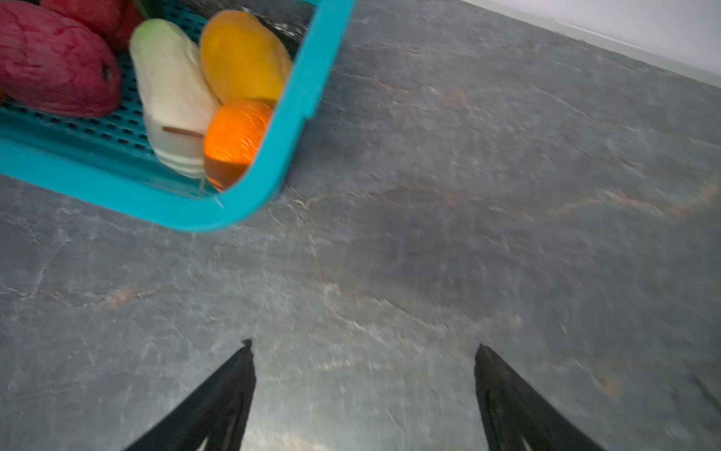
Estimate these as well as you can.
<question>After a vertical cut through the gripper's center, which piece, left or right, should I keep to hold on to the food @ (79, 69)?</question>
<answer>Left</answer>
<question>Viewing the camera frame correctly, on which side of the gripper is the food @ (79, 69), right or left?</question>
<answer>Left</answer>
